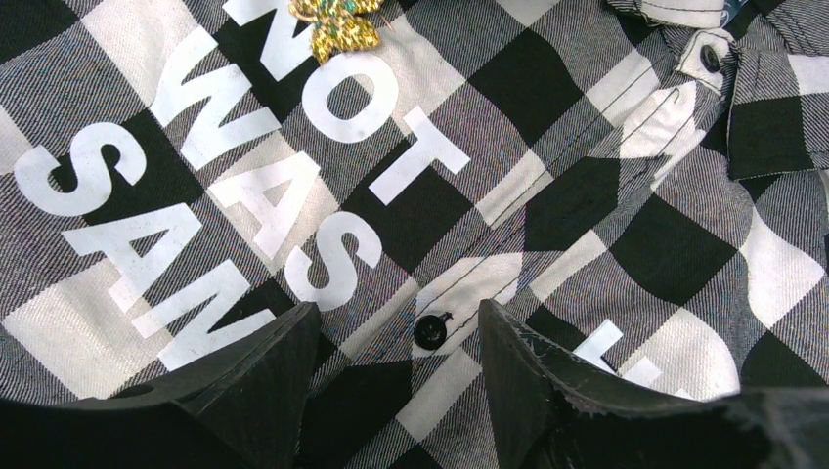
Question: Is the gripper currently to the right of the white lettering, so that it must move left? Return a boolean.
Answer: True

Question: The distance from the gripper fingertips to the black shirt button is what?
Answer: 0.6 inches

Question: With 0.7 inches more along my pointing direction, would I still be short of the white lettering? Return a boolean.
Answer: True

